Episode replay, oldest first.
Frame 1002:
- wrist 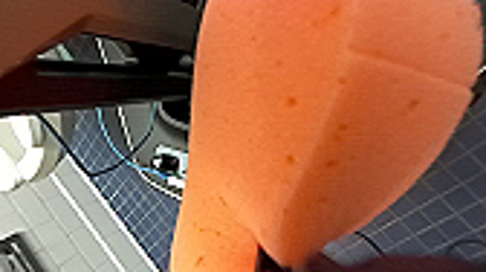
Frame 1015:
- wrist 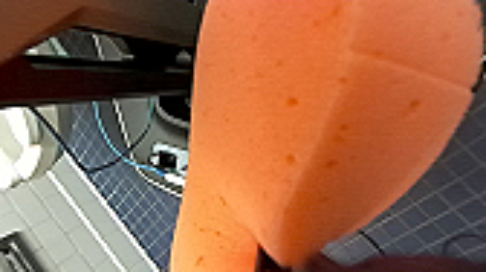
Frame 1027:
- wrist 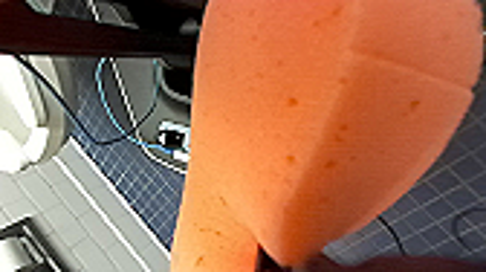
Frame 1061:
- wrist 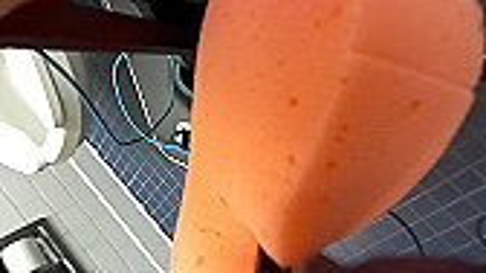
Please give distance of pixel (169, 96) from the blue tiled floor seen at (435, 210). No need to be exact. 70cm
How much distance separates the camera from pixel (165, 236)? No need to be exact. 107cm
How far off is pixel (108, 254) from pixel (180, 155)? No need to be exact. 65cm
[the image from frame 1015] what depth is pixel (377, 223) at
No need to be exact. 69cm
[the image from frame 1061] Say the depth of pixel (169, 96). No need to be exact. 48cm
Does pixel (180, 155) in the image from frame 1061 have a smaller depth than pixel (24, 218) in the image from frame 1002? Yes
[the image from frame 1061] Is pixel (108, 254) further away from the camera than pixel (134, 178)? No
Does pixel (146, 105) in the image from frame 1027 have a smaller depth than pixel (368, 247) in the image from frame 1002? Yes
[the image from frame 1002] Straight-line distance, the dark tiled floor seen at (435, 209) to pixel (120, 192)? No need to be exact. 104cm
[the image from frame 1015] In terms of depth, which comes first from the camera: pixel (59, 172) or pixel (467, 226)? Pixel (467, 226)
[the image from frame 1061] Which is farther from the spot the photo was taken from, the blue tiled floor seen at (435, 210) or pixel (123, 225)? Pixel (123, 225)
